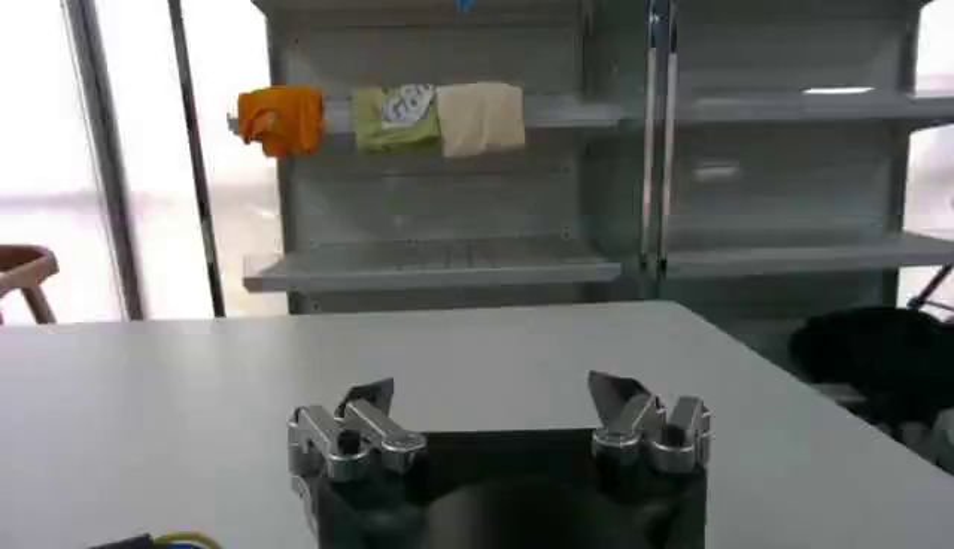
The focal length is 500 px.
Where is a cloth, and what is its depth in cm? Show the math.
Position in the image: (479, 108)
Edges: (440, 122), (523, 114)
Size in pixels = sqrt((523 - 440)^2 + (122 - 114)^2) = 83 px
Real size ≈ 18.7 cm
Depth = focal length * real size / size in pixels = 500 * 18.7 / 83 = 112.7 cm
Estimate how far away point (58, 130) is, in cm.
169.5
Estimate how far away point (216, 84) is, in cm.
163.2
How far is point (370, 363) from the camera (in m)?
0.481
